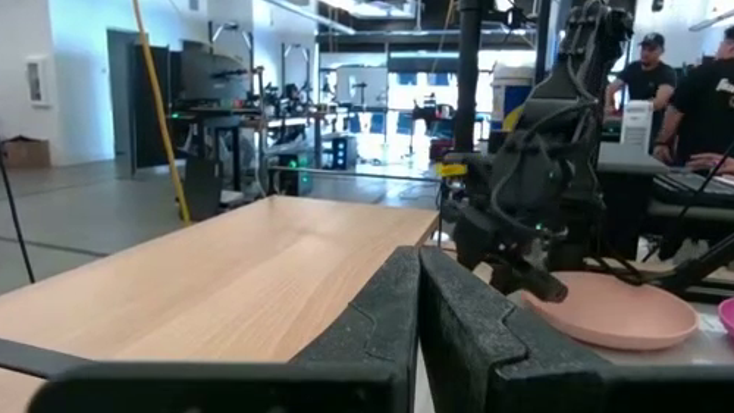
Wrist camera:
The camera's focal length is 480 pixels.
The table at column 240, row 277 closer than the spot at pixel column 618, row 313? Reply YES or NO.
YES.
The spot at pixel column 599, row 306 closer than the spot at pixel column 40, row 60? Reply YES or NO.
YES.
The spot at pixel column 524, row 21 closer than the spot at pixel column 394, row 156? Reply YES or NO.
YES.
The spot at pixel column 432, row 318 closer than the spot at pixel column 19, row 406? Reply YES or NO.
YES.
